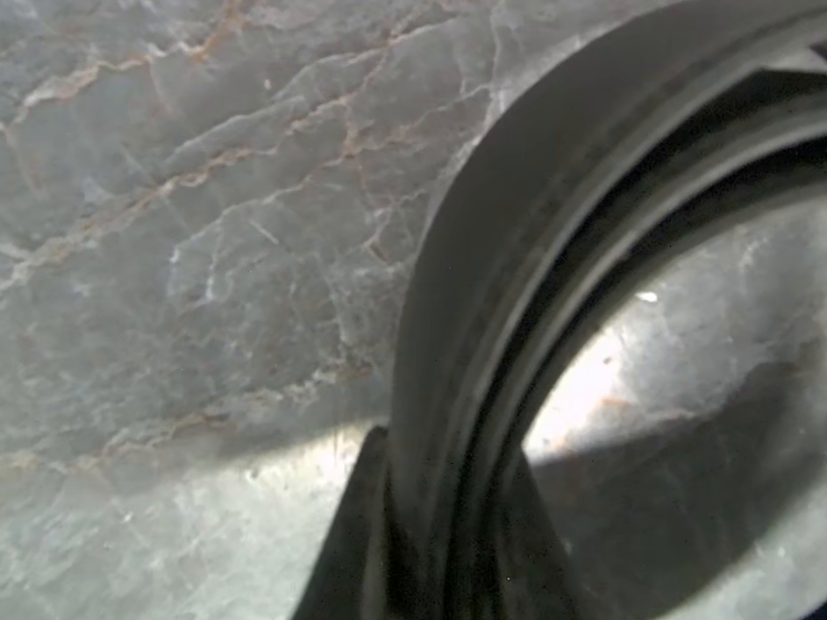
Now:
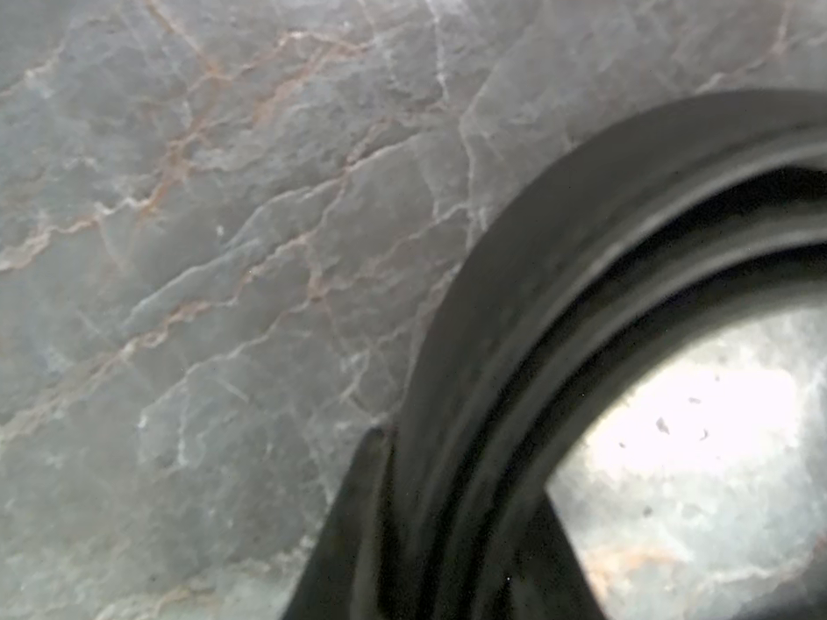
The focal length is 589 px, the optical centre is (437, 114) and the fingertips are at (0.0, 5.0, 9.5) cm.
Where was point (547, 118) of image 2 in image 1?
[564, 19]
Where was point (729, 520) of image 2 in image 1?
[668, 370]
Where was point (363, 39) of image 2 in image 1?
out of view
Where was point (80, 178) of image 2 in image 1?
[135, 18]
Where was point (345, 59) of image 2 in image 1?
out of view
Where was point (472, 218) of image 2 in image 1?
[492, 99]
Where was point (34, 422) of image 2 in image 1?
[65, 250]
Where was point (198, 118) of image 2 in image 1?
out of view
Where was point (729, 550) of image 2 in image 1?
[665, 395]
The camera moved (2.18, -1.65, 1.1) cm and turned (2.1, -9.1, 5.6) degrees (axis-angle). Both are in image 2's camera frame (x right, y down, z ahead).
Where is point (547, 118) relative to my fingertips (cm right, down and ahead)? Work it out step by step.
In image 1: (564, 19)
Lens distortion: small
Without the rotation = (564, 19) rotated by (-2.1, 9.1, -5.6) degrees = (656, 20)
Shift in x = 656 - 547 = 109 px
Pixels from centre = 656 - 437 = 219 px
Depth = (focal length * move right - pixels from centre * move ahead) / shift = (589 * 2.18 - 219 * 1.1) / 109 = (1284.02 - 240.9) / 109 = 1043.12 / 109 = 9.6 cm
Right of the camera = (x - centre x) * depth / focal length = (547 - 437) * 9.6 / 589 = 1.8 cm
Down from the camera = (y - centre y) * depth / focal length = (118 - 114) * 9.6 / 589 = 0.1 cm
Offset = (right, down, depth) - fingertips = (1.8, 0.1, 9.6) - (0.0, 5.0, 9.5) = (1.8, -4.9, 0.1) cm
Between the fingers? no
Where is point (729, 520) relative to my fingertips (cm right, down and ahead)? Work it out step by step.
In image 1: (668, 370)
Lens distortion: small
Without the rotation = (668, 370) rotated by (-2.1, 9.1, -5.6) degrees = (818, 388)
Shift in y = 388 - 520 = -132 px
Pixels from centre = 388 - 114 = 274 px
Depth = (focal length * move down - pixels from centre * move ahead) / shift = (589 * (-1.65) - 274 * 1.1) / (-132) = (-971.85 - 301.4) / (-132) = -1273.25 / (-132) = 9.6 cm
Right of the camera ~ 4.8 cm
Down from the camera ~ 6.2 cm
Offset = (right, down, depth) - fingertips = (4.8, 6.2, 9.6) - (0.0, 5.0, 9.5) = (4.8, 1.2, 0.1) cm
Between the fingers? maybe
